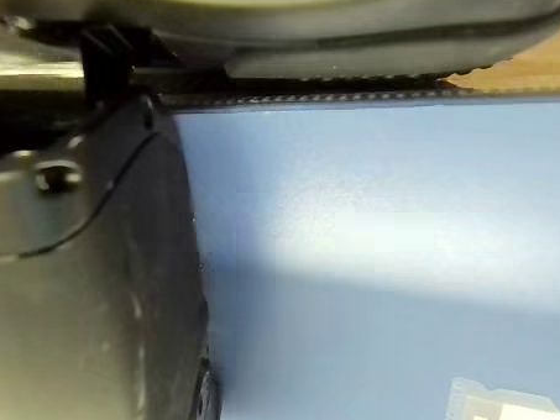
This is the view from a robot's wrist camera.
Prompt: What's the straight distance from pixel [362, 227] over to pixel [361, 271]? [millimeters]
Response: distance from pixel [362, 227] to pixel [361, 271] is roughly 8 millimetres

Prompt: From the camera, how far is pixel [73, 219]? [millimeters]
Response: The camera is separated from pixel [73, 219] by 38 millimetres.

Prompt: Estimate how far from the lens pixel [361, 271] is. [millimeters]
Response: Along the camera's viewing axis, pixel [361, 271] is 66 millimetres out.

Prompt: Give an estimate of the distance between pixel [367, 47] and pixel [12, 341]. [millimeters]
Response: The distance from pixel [367, 47] to pixel [12, 341] is 54 millimetres.

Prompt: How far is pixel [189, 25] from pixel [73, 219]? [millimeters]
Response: As the crow flies, pixel [189, 25] to pixel [73, 219] is 24 millimetres.

